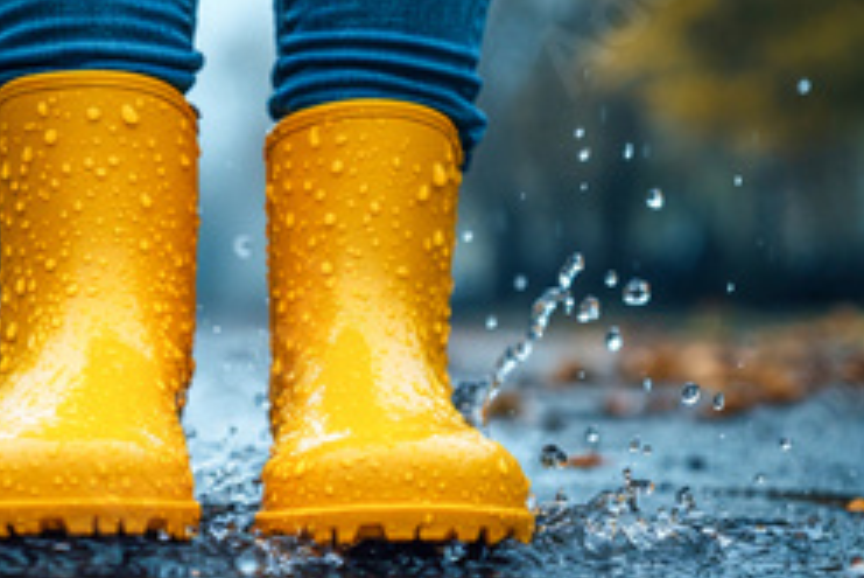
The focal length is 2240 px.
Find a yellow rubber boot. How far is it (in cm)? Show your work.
Pixel: (82, 317)
Edges: (57, 530), (113, 71)
Size in pixels = sqrt((113 - 57)**2 + (530 - 71)**2) = 462 px
True size ~ 19.9 cm
Distance from the camera = focal length * true size / size in pixels = 2240 * 19.9 / 462 = 96.5 cm
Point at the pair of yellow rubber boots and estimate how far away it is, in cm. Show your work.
Pixel: (141, 331)
Edges: (1, 296), (442, 359)
Size in pixels = sqrt((442 - 1)**2 + (359 - 296)**2) = 445 px
True size ~ 19.2 cm
Distance from the camera = focal length * true size / size in pixels = 2240 * 19.2 / 445 = 96.6 cm
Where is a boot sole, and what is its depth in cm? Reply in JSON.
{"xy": [57, 520], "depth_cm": 86.0}
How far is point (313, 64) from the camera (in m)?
1.00
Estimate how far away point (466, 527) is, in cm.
86.4
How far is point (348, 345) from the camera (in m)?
0.95
